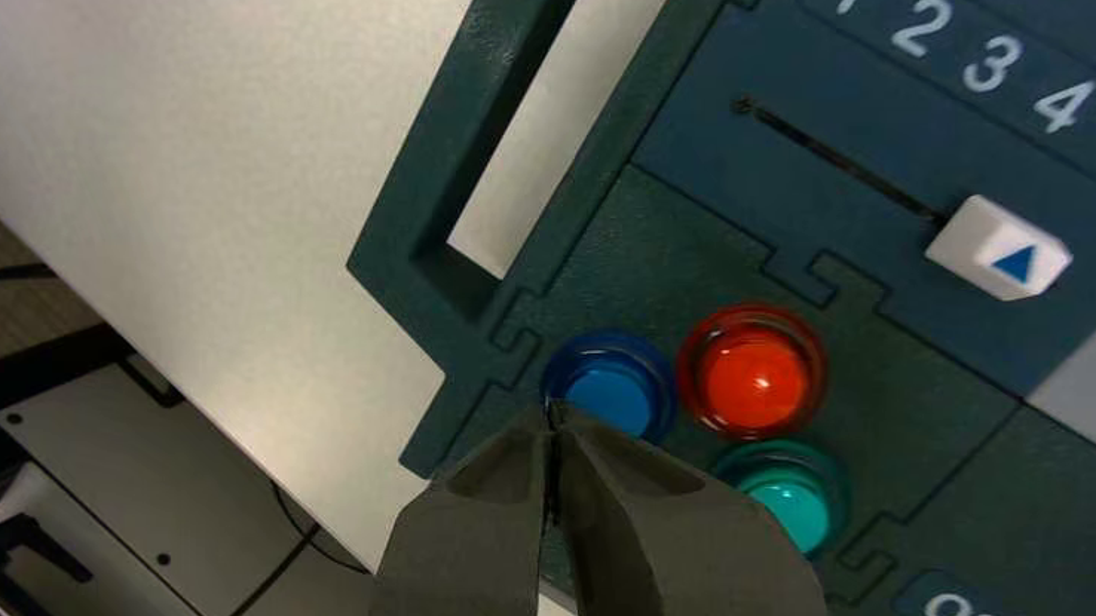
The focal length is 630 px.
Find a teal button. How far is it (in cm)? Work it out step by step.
Location: (780, 487)
Edge pixels: (763, 470), (827, 534)
Span in the image = √((827 − 763)² + (534 − 470)²) = 91 px
Physical span ≈ 2.0 cm
Distance = focal length × physical span / span in the image = 630 × 2.0 / 91 = 13.8 cm
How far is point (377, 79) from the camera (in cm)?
23.3
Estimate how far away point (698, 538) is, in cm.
7.7
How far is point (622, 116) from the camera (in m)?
0.14
